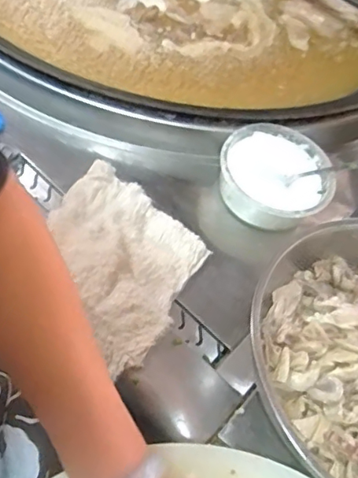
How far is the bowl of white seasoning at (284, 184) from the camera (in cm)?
64.2
